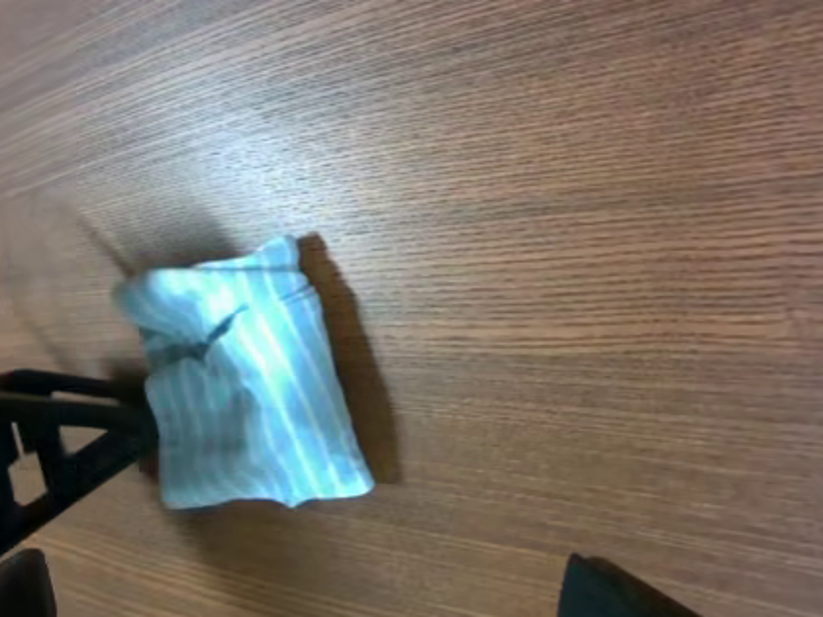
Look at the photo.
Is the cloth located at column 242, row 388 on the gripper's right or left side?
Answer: left
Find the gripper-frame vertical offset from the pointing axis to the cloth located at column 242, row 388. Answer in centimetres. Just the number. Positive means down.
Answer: 6.6
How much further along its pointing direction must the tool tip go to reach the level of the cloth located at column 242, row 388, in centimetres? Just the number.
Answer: 18.6
